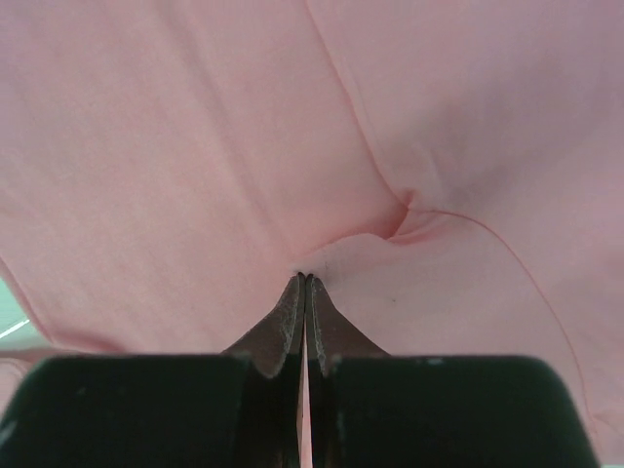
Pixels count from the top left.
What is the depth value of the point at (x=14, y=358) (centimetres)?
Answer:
Somewhere near 19.4 cm.
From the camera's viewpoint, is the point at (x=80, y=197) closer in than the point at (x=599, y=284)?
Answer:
yes
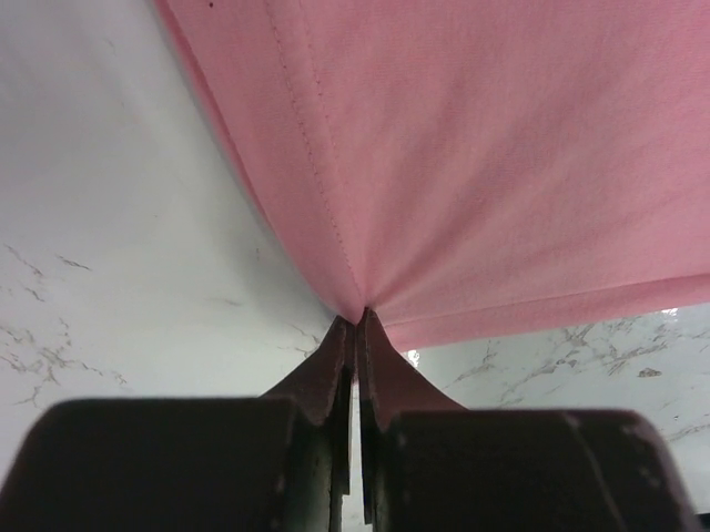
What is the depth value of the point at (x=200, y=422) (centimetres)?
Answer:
Somewhere near 3.3 cm.
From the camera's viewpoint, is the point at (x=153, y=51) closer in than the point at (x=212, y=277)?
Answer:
yes
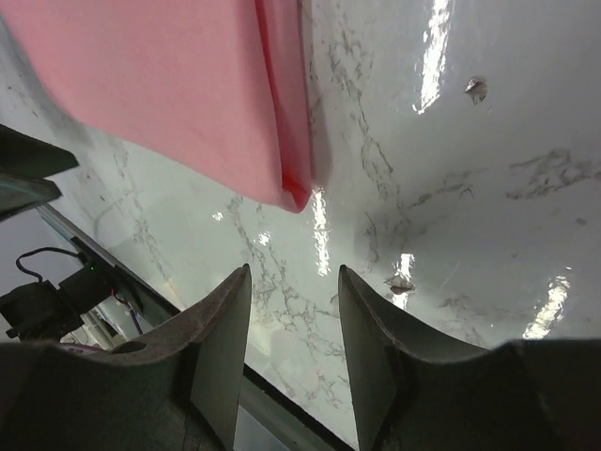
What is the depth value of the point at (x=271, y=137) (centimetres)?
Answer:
Somewhere near 12.4 cm.
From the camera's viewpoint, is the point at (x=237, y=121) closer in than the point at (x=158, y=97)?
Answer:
yes
